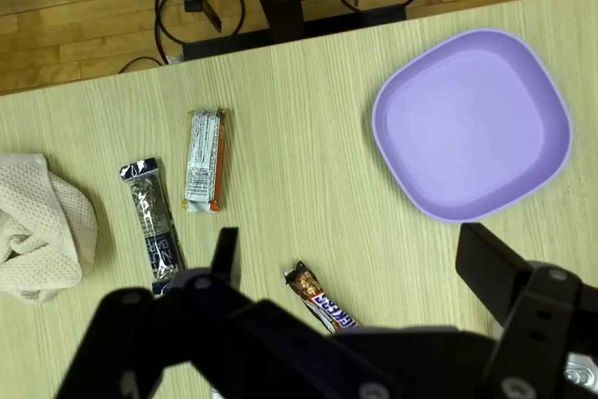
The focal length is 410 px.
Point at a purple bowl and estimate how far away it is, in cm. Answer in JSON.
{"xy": [463, 127], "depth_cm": 45.6}
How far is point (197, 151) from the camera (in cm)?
46.7
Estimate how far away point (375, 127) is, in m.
0.444
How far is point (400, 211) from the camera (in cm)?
47.4
